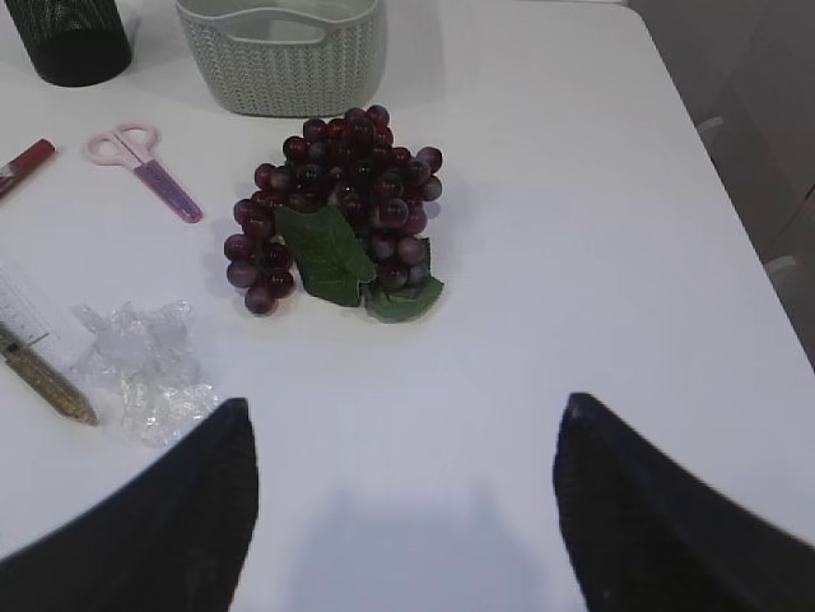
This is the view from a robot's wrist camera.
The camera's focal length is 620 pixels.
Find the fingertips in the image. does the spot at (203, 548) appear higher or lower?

lower

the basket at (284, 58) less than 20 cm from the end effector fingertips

no

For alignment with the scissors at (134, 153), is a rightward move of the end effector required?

no

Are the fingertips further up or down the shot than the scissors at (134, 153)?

down

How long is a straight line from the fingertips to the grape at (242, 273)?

roughly 11.2 in

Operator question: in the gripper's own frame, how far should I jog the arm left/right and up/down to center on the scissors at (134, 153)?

left by 7.8 in and down by 1.4 in

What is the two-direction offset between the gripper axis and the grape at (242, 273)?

left by 3.7 in and down by 3.2 in

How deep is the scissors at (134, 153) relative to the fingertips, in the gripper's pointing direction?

roughly 15.0 in

